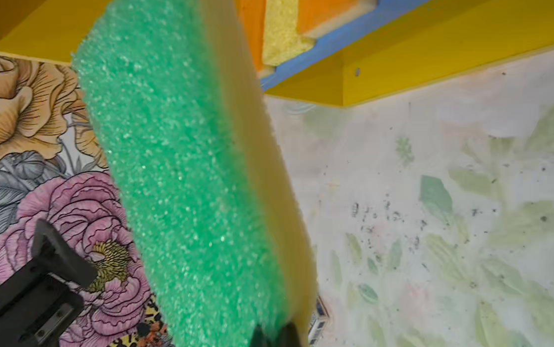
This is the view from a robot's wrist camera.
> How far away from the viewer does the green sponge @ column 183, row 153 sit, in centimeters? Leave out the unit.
9.9
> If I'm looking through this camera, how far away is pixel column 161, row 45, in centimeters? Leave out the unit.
9.6
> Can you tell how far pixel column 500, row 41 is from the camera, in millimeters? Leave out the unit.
262
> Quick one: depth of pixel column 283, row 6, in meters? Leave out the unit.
0.283
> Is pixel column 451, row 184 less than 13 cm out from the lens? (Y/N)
N.
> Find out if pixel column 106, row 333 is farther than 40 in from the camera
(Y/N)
N.
